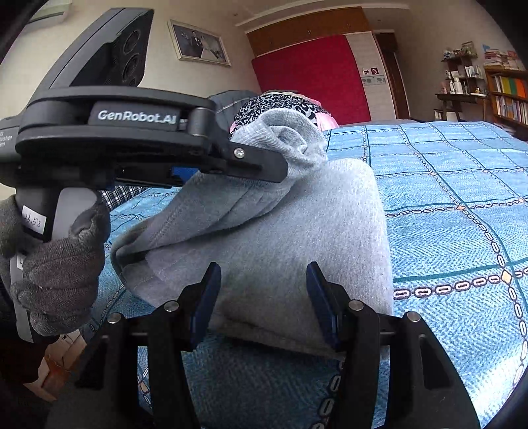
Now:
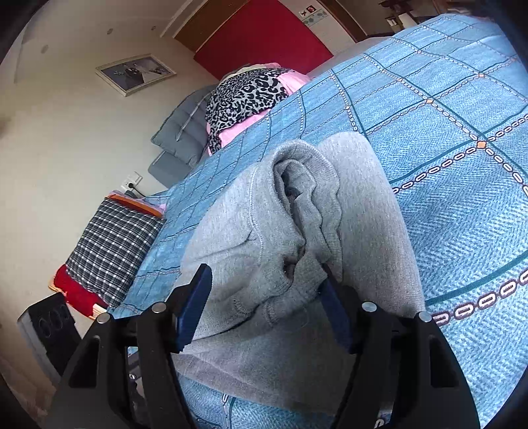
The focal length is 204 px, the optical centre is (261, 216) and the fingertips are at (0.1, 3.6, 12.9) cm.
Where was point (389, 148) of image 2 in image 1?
[386, 191]
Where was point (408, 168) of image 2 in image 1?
[396, 206]
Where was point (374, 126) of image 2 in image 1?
[380, 175]
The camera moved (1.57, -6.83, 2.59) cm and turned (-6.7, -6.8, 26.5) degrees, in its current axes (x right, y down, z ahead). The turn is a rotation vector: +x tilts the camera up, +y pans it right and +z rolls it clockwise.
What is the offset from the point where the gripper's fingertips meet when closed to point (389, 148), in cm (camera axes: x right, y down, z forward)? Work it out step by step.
Same point in image 1: (386, 191)
Lens distortion: too large to triangulate
Depth by eye: about 19.9 cm
Right of the camera: about 15.4 cm
Down from the camera: about -8.1 cm
From the fingertips = (right, down, depth) - fingertips = (15.4, -8.1, 19.9) - (0.1, 3.6, 12.9) = (15.3, -11.7, 7.0) cm
If I closed now, would that point be between the fingertips? no
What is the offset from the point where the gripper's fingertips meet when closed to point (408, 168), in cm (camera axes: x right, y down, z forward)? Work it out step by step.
Same point in image 1: (396, 206)
Lens distortion: too large to triangulate
Depth by eye: about 16.4 cm
Right of the camera: about 15.0 cm
Down from the camera: about -4.9 cm
From the fingertips = (right, down, depth) - fingertips = (15.0, -4.9, 16.4) - (0.1, 3.6, 12.9) = (14.9, -8.5, 3.5) cm
If I closed now, would that point be between the fingertips? no
